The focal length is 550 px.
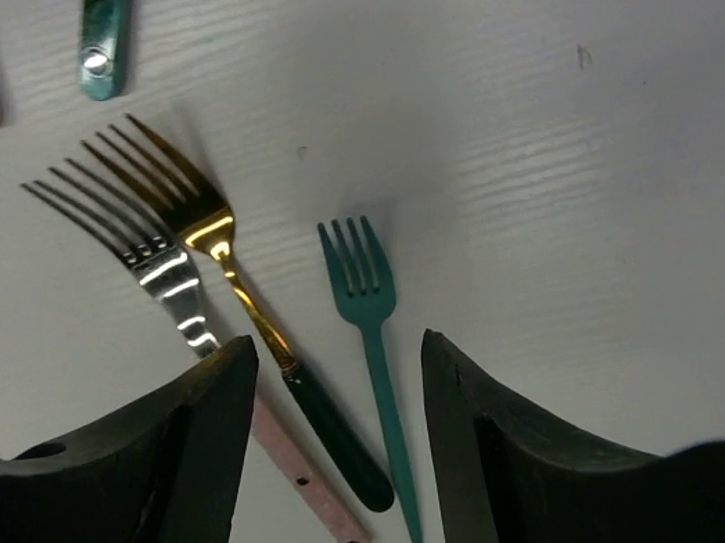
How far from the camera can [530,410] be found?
0.090 meters

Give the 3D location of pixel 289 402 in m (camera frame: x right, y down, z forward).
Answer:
(-0.030, 0.054, 0.226)

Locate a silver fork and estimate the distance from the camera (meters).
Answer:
(153, 265), 0.198 meters

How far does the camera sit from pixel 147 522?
7.0 cm

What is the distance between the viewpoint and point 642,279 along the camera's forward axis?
195mm

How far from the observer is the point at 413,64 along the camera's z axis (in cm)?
16.6

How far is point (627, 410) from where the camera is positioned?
221 mm

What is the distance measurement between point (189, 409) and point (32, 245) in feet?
0.476

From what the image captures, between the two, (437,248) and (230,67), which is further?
(437,248)

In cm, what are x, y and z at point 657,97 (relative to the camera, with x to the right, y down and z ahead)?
(9.0, -5.3, 16.7)

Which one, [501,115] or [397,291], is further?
[397,291]

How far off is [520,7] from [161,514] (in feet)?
0.512

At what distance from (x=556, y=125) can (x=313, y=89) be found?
0.077 m

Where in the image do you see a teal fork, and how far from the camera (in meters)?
(356,270), 0.195 meters

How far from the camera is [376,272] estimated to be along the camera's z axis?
7.68 inches

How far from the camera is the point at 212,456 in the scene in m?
0.101

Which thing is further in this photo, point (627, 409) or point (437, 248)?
point (627, 409)

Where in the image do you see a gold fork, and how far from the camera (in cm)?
[196, 207], 18.7 cm

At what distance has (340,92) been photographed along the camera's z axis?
6.69 inches

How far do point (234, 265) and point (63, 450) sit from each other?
0.418 ft
